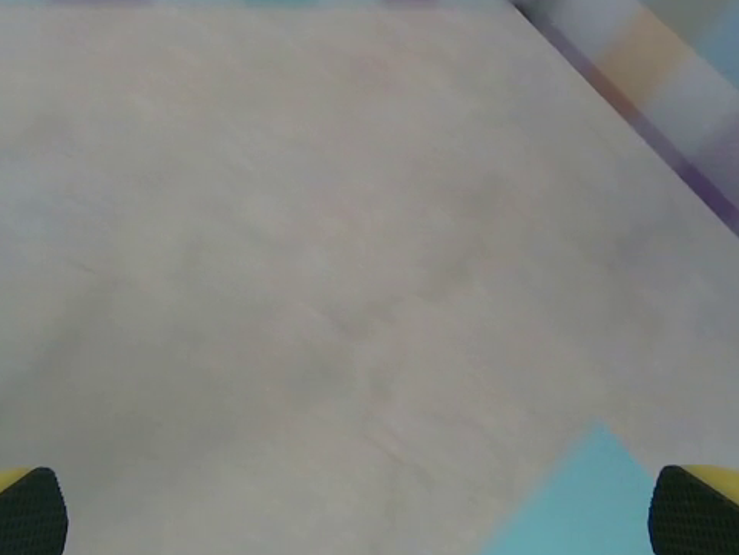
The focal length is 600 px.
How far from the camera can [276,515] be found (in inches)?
11.62

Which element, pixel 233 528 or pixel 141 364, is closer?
pixel 233 528

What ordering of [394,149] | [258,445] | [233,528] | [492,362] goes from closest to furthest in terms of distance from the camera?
[233,528], [258,445], [492,362], [394,149]

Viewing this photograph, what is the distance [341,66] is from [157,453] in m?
0.39

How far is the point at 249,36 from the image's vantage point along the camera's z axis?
1.716 ft

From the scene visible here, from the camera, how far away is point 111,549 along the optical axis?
10.25 inches

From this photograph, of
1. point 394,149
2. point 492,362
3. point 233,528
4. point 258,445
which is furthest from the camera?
point 394,149

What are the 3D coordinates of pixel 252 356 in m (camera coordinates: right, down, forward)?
(-0.067, 0.045, 0.341)

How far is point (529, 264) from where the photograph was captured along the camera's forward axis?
476 mm

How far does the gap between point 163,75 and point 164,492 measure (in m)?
0.31

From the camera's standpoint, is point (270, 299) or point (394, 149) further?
point (394, 149)

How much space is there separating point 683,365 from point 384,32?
1.361ft

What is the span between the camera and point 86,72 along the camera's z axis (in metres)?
0.42

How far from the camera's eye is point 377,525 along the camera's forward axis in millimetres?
311

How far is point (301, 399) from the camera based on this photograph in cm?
33.6

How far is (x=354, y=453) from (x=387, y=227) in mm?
175

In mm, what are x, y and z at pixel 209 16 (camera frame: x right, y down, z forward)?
(-141, -230, 519)

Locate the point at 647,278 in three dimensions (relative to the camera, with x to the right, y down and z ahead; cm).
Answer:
(23.9, 0.1, 52.2)

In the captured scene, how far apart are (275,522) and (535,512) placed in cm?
15.3

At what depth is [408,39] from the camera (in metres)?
0.62

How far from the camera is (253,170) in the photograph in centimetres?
42.8

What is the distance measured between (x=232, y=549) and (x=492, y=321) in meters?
0.23

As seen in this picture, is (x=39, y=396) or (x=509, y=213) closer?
(x=39, y=396)
